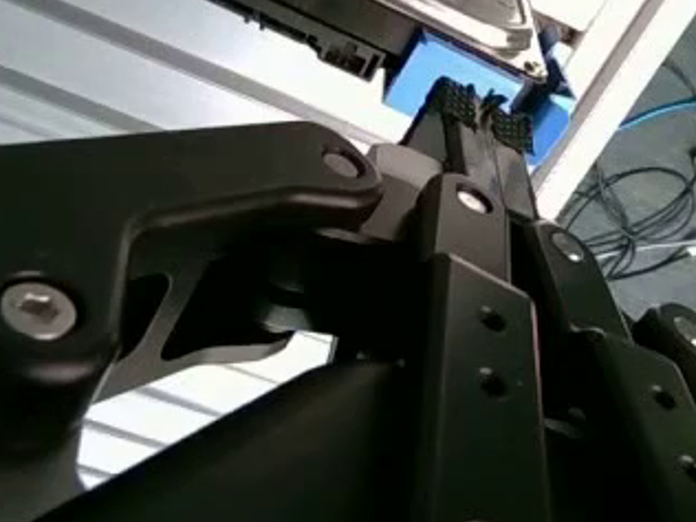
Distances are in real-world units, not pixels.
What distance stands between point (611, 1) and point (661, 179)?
108.7 cm

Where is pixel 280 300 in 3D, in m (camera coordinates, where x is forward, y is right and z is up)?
(0.110, -0.008, -0.005)

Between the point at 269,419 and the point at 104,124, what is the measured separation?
33.6cm

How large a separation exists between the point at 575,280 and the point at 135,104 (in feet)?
0.99

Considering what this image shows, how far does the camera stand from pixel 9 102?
0.39 meters

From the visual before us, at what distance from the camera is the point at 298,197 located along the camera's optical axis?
103 millimetres

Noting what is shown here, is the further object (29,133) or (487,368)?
(29,133)

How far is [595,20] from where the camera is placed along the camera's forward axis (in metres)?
0.35

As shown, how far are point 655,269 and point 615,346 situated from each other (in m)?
1.45

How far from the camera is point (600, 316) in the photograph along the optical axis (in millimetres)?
113

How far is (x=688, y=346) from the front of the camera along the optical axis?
0.369 feet

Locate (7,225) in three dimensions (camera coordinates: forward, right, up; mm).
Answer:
(80, -30, 3)

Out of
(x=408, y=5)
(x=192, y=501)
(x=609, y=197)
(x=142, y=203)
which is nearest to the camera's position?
(x=192, y=501)

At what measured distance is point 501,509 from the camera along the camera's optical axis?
0.230 feet

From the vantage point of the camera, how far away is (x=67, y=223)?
0.08 metres

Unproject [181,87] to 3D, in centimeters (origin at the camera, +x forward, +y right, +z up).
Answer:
(37.8, -7.1, 7.5)

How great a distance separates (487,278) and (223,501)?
0.04 meters

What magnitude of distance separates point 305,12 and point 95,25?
7.87 inches

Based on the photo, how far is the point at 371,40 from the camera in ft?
0.64

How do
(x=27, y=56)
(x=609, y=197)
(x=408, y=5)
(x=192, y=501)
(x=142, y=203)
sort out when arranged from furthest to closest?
(x=609, y=197)
(x=27, y=56)
(x=408, y=5)
(x=142, y=203)
(x=192, y=501)

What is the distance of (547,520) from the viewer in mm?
71

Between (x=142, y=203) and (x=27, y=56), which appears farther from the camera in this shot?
(x=27, y=56)
